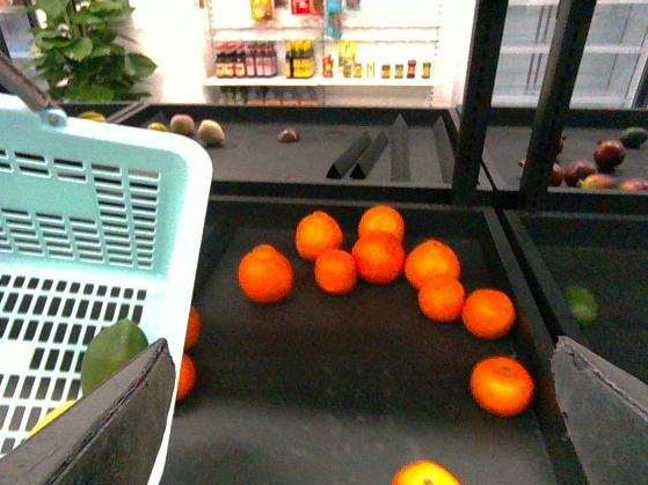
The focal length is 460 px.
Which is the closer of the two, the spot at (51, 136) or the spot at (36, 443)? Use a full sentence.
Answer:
Comparing how far the spot at (51, 136) and the spot at (36, 443) are from the camera, the nearer is the spot at (36, 443).
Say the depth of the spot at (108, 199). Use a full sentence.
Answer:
The spot at (108, 199) has a depth from the camera of 406 mm.
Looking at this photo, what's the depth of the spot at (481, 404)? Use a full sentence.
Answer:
The spot at (481, 404) sits 588 mm from the camera.
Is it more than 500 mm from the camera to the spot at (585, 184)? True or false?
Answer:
true
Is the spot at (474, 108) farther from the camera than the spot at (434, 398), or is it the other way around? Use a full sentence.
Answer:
Between the spot at (474, 108) and the spot at (434, 398), the object deeper in the scene is the spot at (474, 108).
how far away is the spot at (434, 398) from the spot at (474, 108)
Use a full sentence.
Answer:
The estimated distance from the spot at (434, 398) to the spot at (474, 108) is 532 mm.
